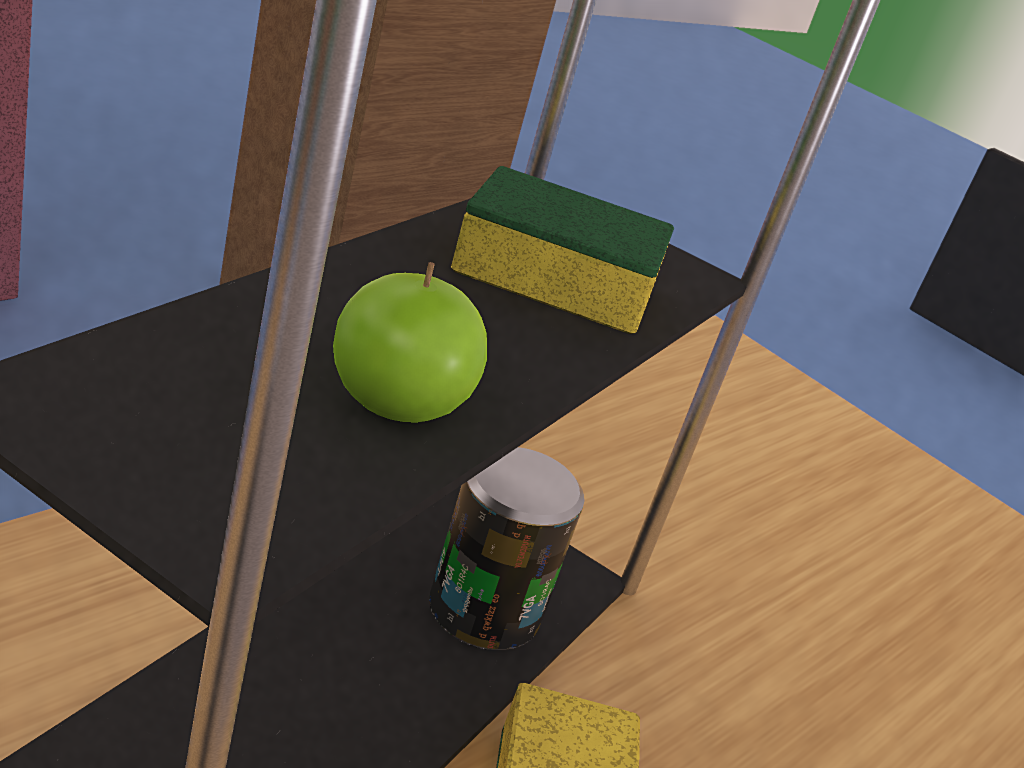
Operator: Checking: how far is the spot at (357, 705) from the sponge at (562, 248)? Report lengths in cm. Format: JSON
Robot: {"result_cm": 28.7}
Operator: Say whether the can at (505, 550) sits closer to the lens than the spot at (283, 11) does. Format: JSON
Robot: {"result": true}
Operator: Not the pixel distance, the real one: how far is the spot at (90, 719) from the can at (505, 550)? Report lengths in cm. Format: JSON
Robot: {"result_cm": 24.3}
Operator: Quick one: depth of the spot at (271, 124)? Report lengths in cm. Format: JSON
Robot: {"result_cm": 183.8}
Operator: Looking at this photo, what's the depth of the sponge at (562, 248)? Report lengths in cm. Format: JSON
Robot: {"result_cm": 60.6}
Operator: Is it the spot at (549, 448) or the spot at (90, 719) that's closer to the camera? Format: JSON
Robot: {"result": "spot at (90, 719)"}
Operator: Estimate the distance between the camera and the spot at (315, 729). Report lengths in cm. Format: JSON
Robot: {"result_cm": 66.0}
